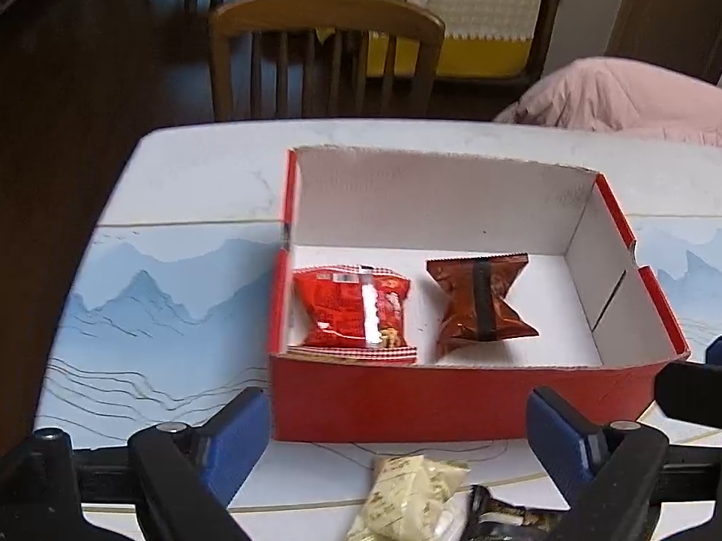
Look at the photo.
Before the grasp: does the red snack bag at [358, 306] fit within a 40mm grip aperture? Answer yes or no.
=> No
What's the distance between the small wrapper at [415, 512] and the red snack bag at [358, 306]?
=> Around 177mm
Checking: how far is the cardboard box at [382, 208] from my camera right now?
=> Around 499mm
